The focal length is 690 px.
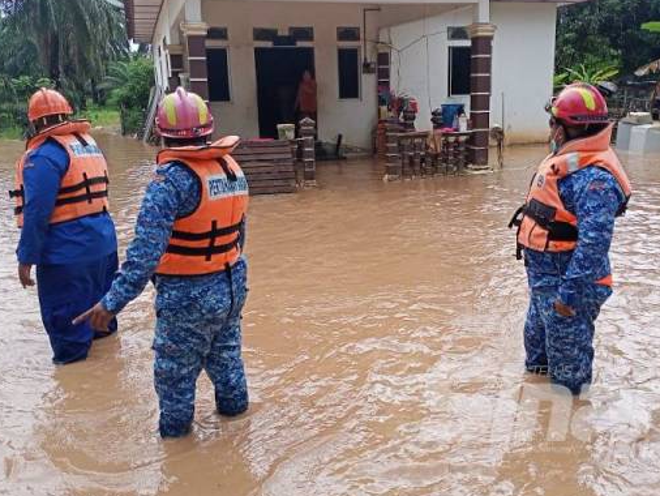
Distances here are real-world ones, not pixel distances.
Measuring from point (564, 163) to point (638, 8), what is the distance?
75.3ft

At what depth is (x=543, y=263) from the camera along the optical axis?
11.9 feet

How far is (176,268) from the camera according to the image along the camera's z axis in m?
3.22

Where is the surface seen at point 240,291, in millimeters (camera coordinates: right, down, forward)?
(-438, 214, 3412)

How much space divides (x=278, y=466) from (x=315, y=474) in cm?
19

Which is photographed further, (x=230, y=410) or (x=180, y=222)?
(x=230, y=410)

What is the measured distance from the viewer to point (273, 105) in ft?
48.1

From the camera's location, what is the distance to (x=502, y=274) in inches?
245

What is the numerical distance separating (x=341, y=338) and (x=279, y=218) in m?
4.23

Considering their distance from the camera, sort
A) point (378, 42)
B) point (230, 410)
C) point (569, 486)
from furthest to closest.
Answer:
1. point (378, 42)
2. point (230, 410)
3. point (569, 486)

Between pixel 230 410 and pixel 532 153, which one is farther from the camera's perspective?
pixel 532 153

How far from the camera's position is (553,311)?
11.8 ft

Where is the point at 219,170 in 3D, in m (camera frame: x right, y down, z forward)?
(-0.51, -0.36, 3.22)

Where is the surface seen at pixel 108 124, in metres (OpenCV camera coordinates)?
(-10.97, -6.13, 34.53)

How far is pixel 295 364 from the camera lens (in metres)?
4.47

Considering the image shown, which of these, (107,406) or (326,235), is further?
(326,235)

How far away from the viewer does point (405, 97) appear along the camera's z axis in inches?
578

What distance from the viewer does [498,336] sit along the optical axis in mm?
4806

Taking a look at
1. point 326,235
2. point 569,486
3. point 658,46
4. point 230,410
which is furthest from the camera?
point 658,46

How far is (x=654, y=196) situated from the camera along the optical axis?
9.66 meters

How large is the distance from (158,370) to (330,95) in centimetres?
1226

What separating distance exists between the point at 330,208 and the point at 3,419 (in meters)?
6.00

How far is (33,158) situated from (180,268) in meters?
1.71
